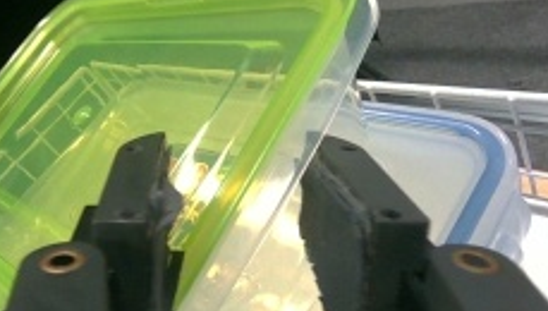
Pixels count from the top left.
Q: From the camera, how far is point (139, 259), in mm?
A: Maybe 76 millimetres.
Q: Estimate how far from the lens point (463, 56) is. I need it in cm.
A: Around 148.3 centimetres.
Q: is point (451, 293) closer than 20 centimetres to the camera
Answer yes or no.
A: Yes.
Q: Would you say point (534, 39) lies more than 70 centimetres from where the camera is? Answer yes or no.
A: Yes.
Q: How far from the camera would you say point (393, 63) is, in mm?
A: About 1583 millimetres.
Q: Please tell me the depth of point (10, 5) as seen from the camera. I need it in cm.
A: About 112.1 centimetres from the camera.
